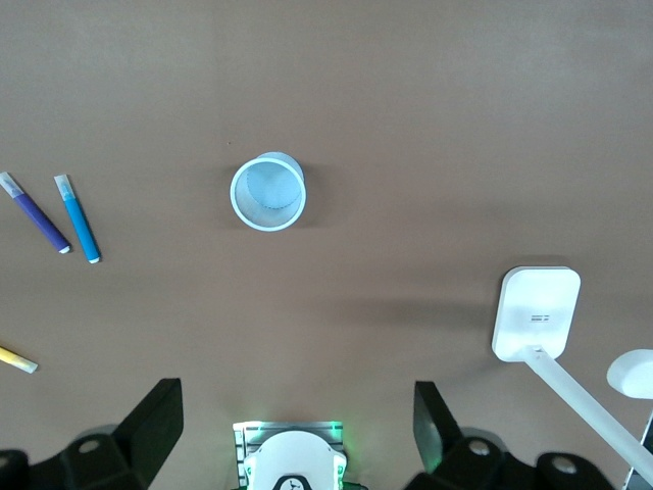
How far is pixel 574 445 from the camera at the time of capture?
74.8 centimetres

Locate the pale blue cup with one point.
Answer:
(268, 192)

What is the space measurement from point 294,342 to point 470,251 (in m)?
0.32

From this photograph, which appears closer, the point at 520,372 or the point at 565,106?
the point at 565,106

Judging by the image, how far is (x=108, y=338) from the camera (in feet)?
2.11

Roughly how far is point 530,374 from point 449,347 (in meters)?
0.16

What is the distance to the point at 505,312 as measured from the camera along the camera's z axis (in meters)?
0.63

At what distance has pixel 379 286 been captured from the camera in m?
0.62

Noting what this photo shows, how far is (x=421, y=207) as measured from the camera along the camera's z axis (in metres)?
0.58

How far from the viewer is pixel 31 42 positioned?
49.8 centimetres

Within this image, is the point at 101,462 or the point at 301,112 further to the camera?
the point at 301,112

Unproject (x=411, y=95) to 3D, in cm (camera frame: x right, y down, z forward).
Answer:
(11.2, -20.5, 53.3)

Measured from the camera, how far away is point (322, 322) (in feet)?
2.11

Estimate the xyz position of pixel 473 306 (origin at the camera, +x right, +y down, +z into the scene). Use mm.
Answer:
(236, 98, 642)

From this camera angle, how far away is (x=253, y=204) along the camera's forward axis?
54.6 cm

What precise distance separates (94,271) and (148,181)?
0.564 ft

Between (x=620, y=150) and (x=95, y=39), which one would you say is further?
(x=620, y=150)

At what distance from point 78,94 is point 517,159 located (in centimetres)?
61.2
